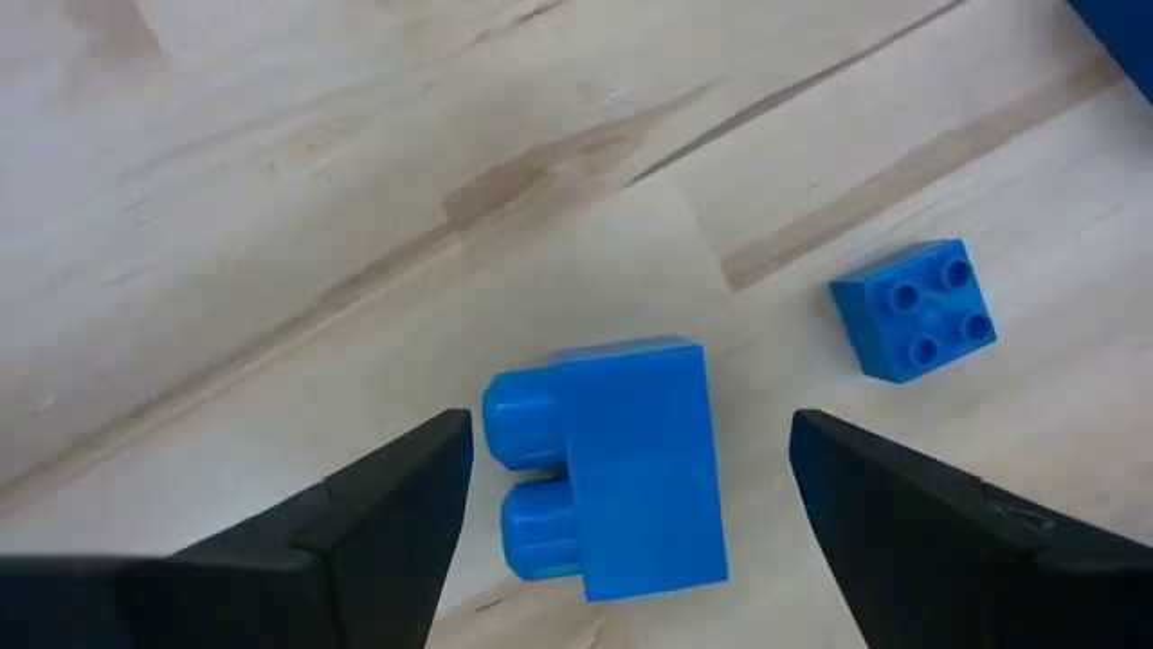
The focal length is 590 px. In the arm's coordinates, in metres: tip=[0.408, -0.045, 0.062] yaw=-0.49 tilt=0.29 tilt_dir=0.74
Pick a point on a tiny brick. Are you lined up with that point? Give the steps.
Tiny brick: at (914, 312)
Spot straight below the gripper: (608, 396)
Error right in the image ≈ 0.085 m
Error up in the image ≈ 0.021 m
Image right, in the arm's axes = (cos(yaw), sin(yaw)) = (cos(-0.49), sin(-0.49)) = (0.882, -0.471)
Image up, in the arm's axes = (-sin(yaw), cos(yaw)) = (0.471, 0.882)
Move = error right × image right + error up × image up = 0.085 × (0.882, -0.471) + 0.021 × (0.471, 0.882) = (0.085, -0.022) m
Goal = tip + move = (0.408, -0.045) + (0.085, -0.022) = (0.493, -0.067) m
Distance to move = √(0.085² + (-0.022)²) = 0.088 m
Lined up (within 0.02 m)? 0.088 ≥ 0.02, so no
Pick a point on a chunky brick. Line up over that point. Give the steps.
Chunky brick: at (611, 467)
Spot straight below the gripper: (608, 396)
Error right in the image ≈ 0.001 m
Error up in the image ≈ -0.019 m
Image right, in the arm's axes = (cos(yaw), sin(yaw)) = (cos(-0.49), sin(-0.49)) = (0.882, -0.471)
Image up, in the arm's axes = (-sin(yaw), cos(yaw)) = (0.471, 0.882)
Move = error right × image right + error up × image up = 0.001 × (0.882, -0.471) + (-0.019) × (0.471, 0.882) = (-0.008, -0.017) m
Goal = tip + move = (0.408, -0.045) + (-0.008, -0.017) = (0.400, -0.062) m
Distance to move = √((-0.008)² + (-0.017)²) = 0.019 m
Lined up before moving (within 0.02 m)? 0.019 < 0.02, so yes
